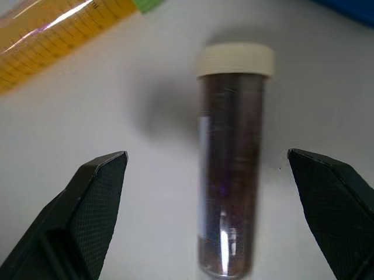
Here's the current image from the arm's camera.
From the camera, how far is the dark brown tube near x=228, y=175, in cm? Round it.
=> 10 cm.
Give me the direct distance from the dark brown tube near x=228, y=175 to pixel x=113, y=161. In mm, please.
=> 48 mm.
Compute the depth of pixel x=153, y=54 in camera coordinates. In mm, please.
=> 126 mm.
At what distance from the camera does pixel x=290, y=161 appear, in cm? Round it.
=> 10 cm.
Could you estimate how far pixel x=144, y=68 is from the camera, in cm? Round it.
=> 13 cm.
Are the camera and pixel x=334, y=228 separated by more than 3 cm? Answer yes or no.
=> Yes.
